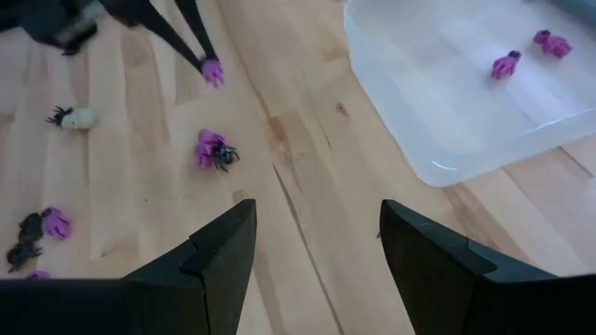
does the camera sit more than 12 centimeters from the spot at pixel (x=304, y=142)
Answer: Yes
Depth of the spot at pixel (x=222, y=223) from the viewer? No need to be exact.
Answer: Estimated at 8 centimeters.
Camera distance of the spot at pixel (x=346, y=218)? No need to be exact.
Answer: The camera is 25 centimeters from the spot at pixel (x=346, y=218).
